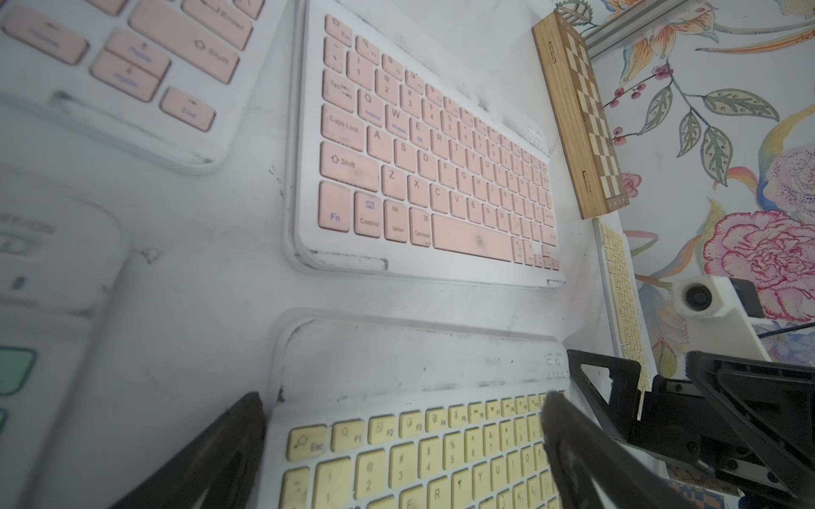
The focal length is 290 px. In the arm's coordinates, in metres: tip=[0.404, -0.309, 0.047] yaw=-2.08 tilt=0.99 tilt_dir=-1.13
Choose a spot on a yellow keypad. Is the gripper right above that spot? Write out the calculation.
Yellow keypad: pixel (307, 439)
Going straight down, the gripper lands at: (362, 398)
Error right in the image: about -0.022 m
Error up in the image: about -0.010 m
Image right, in the arm's axes = (cos(yaw), sin(yaw)) = (cos(-2.08), sin(-2.08)) = (-0.487, -0.873)
Image up, in the arm's axes = (-sin(yaw), cos(yaw)) = (0.873, -0.487)
Move = error right * image right + error up * image up = -0.022 * (-0.487, -0.873) + (-0.010) * (0.873, -0.487) = (0.002, 0.024) m
New position = tip + move = (0.404, -0.309) + (0.002, 0.024) = (0.406, -0.285) m
Length of the move = sqrt(0.002^2 + 0.024^2) = 0.024 m
Lined up (within 0.02 m)? 0.024 >= 0.02, so no
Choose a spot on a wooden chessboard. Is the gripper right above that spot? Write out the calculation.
Wooden chessboard: pixel (561, 45)
Going straight down, the gripper lands at: (362, 398)
Error right in the image: about 0.250 m
Error up in the image: about 0.339 m
Image right, in the arm's axes = (cos(yaw), sin(yaw)) = (cos(-2.08), sin(-2.08)) = (-0.487, -0.873)
Image up, in the arm's axes = (-sin(yaw), cos(yaw)) = (0.873, -0.487)
Move = error right * image right + error up * image up = 0.250 * (-0.487, -0.873) + 0.339 * (0.873, -0.487) = (0.174, -0.383) m
New position = tip + move = (0.404, -0.309) + (0.174, -0.383) = (0.578, -0.692) m
Length of the move = sqrt(0.174^2 + (-0.383)^2) = 0.421 m
Lined up (within 0.02 m)? 0.421 >= 0.02, so no
